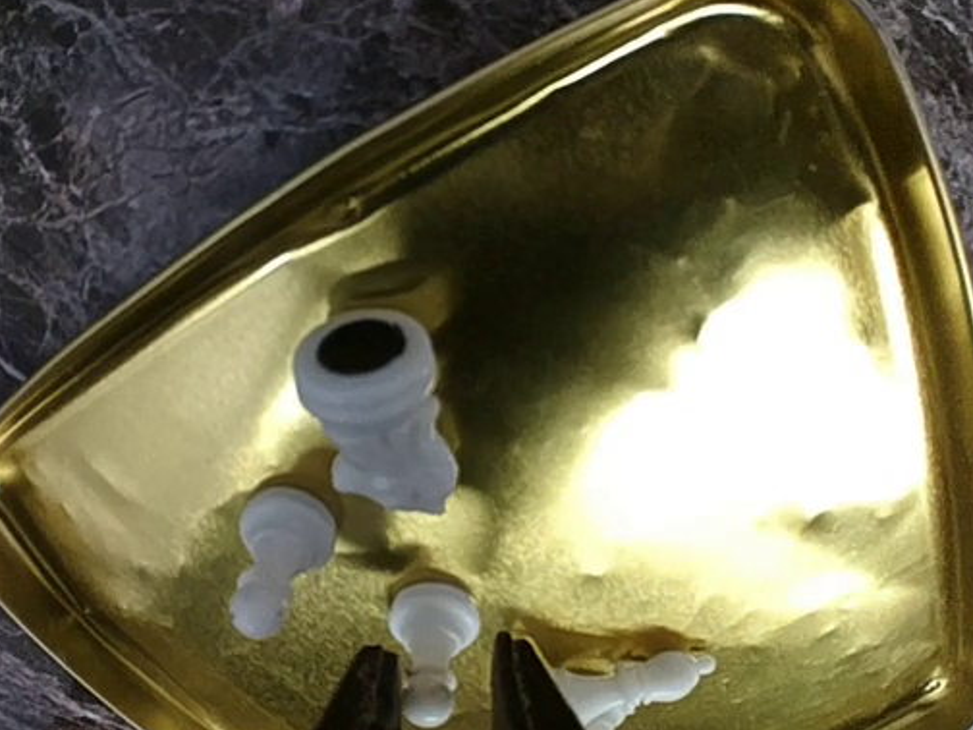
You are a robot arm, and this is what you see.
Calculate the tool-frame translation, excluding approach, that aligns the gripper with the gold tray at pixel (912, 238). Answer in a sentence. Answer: In gripper coordinates, pointing the fingers straight at the gold tray at pixel (912, 238) calls for a shift of 6.0 centimeters to the right and 6.8 centimeters up.
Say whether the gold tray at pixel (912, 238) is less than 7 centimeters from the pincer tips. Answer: Nope
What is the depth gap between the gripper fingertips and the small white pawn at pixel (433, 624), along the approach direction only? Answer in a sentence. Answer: The axial distance from the jaws to the small white pawn at pixel (433, 624) is 1.2 centimeters.
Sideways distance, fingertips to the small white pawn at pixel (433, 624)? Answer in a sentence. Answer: With respect to the gripper tips, the lateral displacement of the small white pawn at pixel (433, 624) is 0.2 centimeters to the left.
